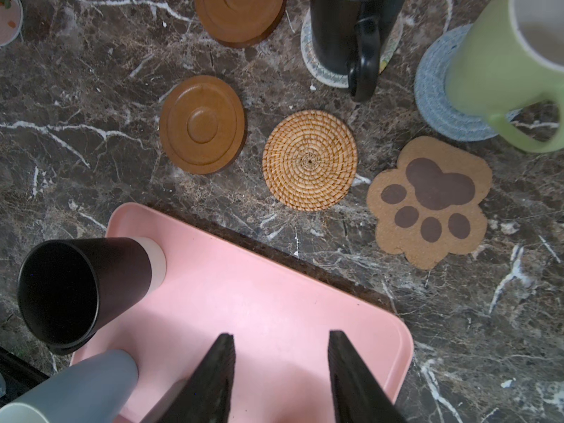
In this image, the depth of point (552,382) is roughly 9.2 inches.
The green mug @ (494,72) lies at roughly 6.6 inches from the camera.
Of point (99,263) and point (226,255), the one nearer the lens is point (99,263).
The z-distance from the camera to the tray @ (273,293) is 11.0 inches.
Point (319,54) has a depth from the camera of 9.8 inches.
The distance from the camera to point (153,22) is 12.0 inches.
